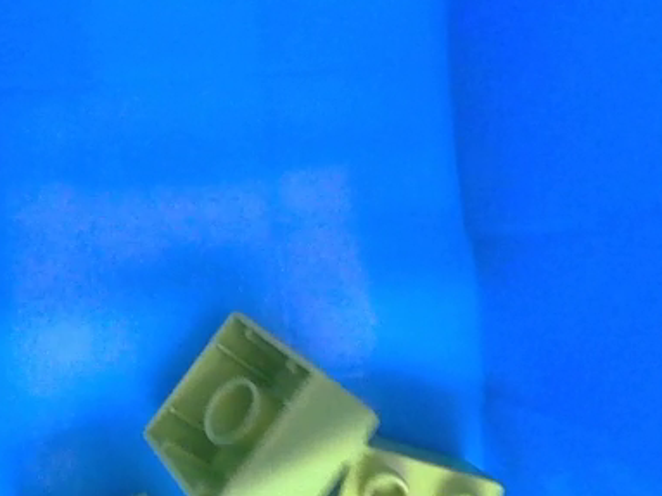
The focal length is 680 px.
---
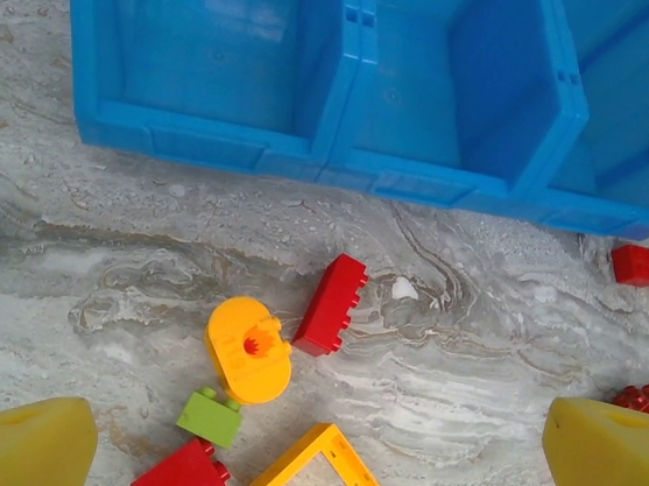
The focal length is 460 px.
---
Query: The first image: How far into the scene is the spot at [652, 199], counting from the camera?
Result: 10.1 cm.
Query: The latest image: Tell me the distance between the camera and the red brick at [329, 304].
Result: 28.8 cm.
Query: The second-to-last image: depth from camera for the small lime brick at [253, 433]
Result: 11.9 cm.
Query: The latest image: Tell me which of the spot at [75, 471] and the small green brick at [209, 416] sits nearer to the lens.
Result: The spot at [75, 471].
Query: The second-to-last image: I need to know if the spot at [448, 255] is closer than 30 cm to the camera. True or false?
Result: True.
